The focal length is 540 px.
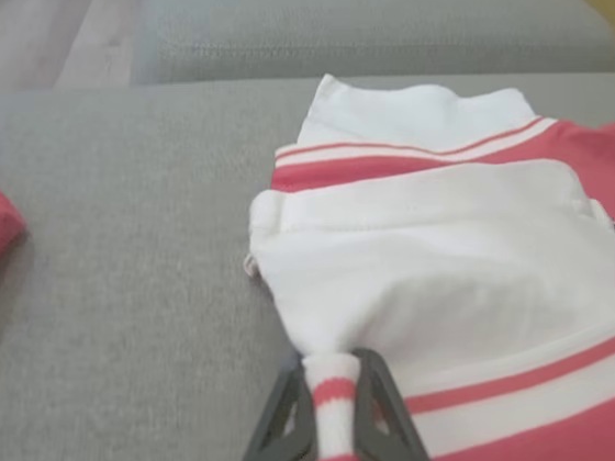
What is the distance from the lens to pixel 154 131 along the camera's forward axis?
12.87 inches

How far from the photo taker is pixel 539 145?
286 millimetres

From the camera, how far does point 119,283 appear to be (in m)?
0.221

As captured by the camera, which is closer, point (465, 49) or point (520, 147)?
point (520, 147)

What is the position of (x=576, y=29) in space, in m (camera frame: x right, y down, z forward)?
(0.303, -0.226, 0.628)

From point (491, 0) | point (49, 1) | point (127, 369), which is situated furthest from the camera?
point (49, 1)

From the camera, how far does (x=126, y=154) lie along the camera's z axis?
11.99 inches

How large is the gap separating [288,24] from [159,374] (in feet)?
1.537

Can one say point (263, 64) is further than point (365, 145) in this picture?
Yes

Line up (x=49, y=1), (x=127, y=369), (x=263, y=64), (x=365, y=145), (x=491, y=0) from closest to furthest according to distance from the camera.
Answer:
1. (x=127, y=369)
2. (x=365, y=145)
3. (x=263, y=64)
4. (x=491, y=0)
5. (x=49, y=1)

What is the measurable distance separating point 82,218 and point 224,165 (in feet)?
0.250

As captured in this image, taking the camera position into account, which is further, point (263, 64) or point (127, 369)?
point (263, 64)

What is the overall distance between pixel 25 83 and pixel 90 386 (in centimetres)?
127.1

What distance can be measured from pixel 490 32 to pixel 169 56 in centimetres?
33.3

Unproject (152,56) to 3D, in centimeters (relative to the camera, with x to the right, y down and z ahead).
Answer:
(-15.6, -17.3, 58.4)

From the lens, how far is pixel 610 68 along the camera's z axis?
636mm

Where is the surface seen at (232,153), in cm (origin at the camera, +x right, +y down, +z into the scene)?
(-4.0, -4.1, 30.3)

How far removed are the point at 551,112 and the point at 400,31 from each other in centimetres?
26.5

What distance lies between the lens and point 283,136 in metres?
0.320

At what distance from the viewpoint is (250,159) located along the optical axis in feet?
0.973

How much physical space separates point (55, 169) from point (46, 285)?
0.310 ft

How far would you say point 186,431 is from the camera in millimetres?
169

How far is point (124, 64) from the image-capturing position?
1.357 metres
